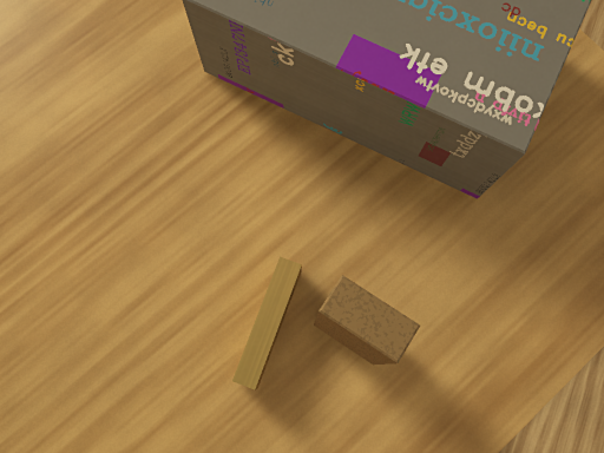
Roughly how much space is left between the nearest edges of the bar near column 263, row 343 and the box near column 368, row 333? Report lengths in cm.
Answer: Around 1.5 centimeters
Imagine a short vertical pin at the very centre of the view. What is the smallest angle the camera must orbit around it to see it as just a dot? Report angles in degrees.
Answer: Around 14°
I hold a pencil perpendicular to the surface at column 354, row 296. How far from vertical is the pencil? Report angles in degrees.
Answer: Around 0°
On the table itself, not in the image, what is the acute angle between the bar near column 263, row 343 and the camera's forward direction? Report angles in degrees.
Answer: Around 18°
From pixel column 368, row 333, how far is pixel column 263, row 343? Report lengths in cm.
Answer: Around 6.8 centimeters
